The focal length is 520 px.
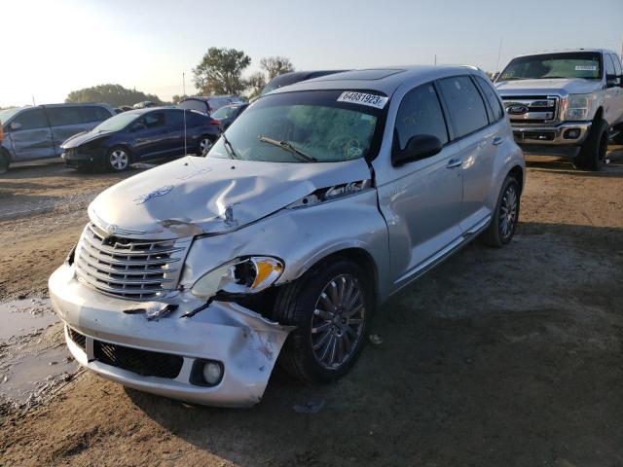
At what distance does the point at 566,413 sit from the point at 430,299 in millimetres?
1650

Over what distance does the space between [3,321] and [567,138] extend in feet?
30.2

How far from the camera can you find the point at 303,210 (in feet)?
10.1

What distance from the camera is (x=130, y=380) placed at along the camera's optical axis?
282cm

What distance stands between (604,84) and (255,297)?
9748mm

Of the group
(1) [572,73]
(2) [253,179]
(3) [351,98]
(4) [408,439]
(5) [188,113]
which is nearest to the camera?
(4) [408,439]

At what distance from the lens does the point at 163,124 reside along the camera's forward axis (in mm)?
13359

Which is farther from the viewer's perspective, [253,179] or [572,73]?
[572,73]

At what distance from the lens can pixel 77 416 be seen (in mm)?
3086

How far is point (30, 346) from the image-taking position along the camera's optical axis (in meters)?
3.99

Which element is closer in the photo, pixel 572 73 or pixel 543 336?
pixel 543 336

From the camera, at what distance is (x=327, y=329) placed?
10.3ft

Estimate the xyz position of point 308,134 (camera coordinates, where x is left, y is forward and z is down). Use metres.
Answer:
(0.03, 3.93, -0.74)

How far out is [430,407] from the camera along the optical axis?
3.03 meters

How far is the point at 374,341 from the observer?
12.4 feet

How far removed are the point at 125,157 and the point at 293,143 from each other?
9.96 m

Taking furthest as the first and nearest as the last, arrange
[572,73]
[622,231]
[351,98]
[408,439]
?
[572,73]
[622,231]
[351,98]
[408,439]

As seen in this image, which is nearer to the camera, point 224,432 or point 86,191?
point 224,432

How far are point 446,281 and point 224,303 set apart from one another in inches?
107

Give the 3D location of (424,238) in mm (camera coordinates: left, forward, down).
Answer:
(-875, 4047, 41)

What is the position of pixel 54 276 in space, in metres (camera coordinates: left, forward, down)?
(1.66, 3.38, 0.28)

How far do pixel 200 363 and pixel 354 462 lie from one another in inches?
36.6

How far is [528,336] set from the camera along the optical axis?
3797mm
